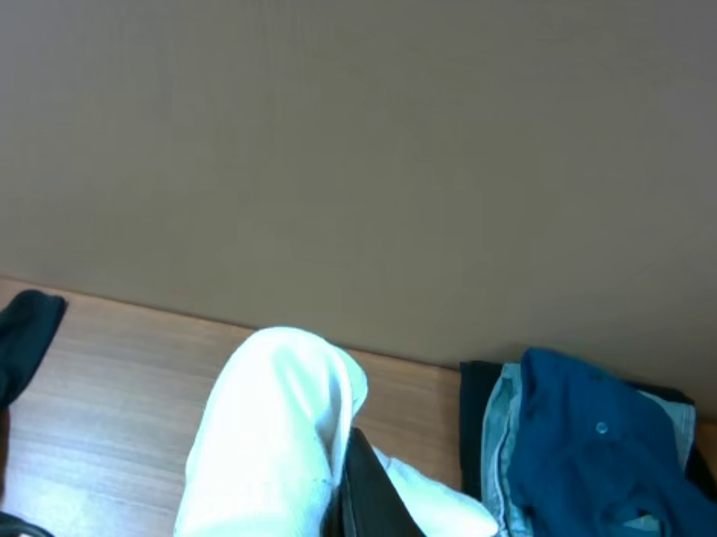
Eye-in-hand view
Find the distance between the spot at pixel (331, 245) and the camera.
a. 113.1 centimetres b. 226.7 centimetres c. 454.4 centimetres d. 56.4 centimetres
d
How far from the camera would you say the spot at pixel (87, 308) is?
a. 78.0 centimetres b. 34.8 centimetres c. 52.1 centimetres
a
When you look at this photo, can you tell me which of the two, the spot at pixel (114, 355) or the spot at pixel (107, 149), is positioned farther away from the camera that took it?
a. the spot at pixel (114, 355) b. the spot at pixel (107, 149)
a
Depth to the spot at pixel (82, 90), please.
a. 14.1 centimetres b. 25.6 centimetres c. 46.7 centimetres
c
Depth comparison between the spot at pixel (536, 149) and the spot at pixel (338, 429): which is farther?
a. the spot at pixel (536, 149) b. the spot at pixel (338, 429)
a
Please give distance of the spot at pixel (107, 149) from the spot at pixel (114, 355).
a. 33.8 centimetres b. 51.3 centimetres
a
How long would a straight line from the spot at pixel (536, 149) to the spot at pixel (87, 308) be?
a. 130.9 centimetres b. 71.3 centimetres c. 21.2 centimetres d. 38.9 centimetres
b
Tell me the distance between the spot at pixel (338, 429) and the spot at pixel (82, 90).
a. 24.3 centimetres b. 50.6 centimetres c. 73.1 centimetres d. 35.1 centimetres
b
